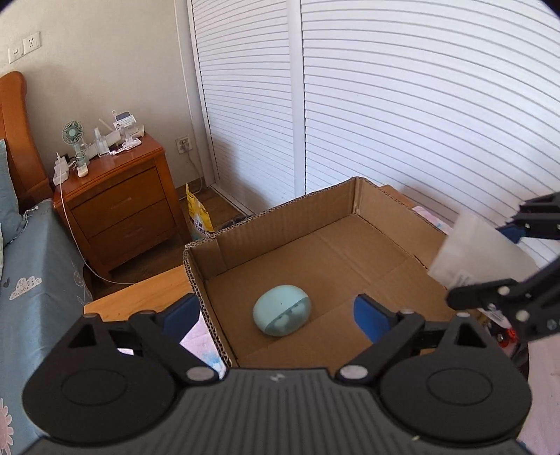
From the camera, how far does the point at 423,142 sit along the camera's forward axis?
438 mm

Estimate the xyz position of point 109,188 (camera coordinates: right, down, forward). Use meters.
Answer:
(-0.607, -0.169, 0.791)

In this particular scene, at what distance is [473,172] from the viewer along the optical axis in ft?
1.225

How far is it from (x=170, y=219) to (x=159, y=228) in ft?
0.198

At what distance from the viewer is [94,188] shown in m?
0.750

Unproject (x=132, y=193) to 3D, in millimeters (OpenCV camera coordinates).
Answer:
(-548, -158, 876)

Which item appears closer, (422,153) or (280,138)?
(422,153)

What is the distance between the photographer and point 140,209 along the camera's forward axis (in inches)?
36.90

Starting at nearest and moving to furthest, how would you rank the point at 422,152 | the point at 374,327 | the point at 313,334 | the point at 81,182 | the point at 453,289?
the point at 374,327 → the point at 453,289 → the point at 313,334 → the point at 422,152 → the point at 81,182

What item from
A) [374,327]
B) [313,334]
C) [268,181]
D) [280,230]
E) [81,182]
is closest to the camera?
[374,327]

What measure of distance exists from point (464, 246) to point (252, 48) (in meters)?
0.861

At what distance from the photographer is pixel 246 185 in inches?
48.84

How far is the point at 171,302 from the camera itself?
299 mm

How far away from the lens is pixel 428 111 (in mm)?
391

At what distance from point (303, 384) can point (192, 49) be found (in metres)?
1.414

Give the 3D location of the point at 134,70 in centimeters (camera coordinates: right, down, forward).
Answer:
(-67.7, -78.3, 91.4)

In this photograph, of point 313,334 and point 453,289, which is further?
point 313,334

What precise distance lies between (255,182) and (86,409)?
1145 mm

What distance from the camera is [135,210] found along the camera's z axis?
92.1cm

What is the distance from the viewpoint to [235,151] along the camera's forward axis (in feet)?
3.826

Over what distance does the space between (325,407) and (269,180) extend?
1.024 m

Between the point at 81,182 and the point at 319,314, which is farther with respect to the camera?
the point at 81,182

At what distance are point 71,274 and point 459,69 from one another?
1.113m
